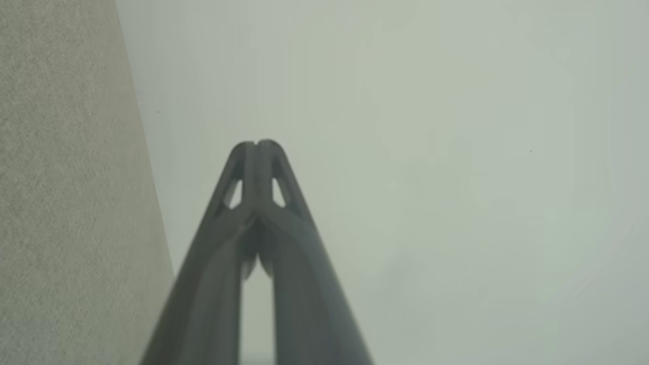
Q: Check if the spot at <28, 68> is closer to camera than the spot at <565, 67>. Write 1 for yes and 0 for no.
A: 1
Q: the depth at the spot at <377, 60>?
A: 0.642 m.
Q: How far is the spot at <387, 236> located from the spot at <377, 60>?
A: 0.425 m.
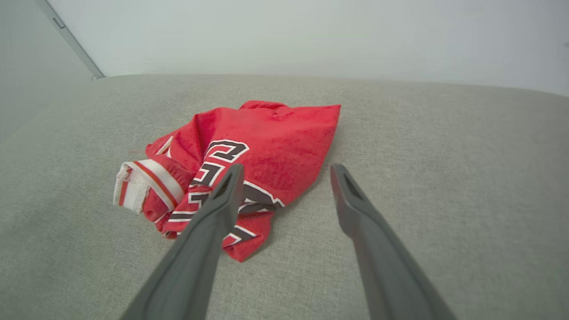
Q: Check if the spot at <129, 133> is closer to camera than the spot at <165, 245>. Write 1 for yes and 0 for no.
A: 0
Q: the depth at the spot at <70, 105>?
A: 0.463 m.
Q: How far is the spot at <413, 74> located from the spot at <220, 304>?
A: 0.593 m.
